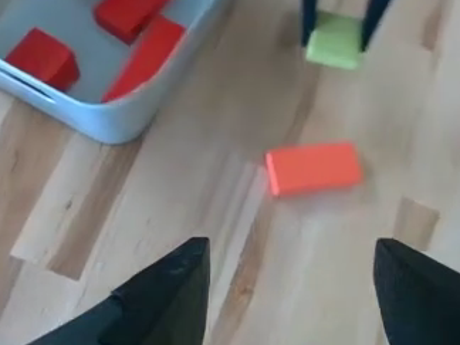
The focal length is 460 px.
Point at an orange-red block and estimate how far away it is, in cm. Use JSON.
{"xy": [39, 56], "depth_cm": 27.9}
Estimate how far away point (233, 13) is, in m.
0.35
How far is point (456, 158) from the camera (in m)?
0.35
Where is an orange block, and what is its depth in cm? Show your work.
Position in the image: (317, 168)
Opposite edges: (269, 173), (358, 161)
Apparent size = √((358 − 269)² + (173 − 161)²) = 90 px
Real size ≈ 6.2 cm
Depth = focal length × real size ÷ apparent size = 460 × 6.2 ÷ 90 = 31.7 cm
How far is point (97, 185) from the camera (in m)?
0.30
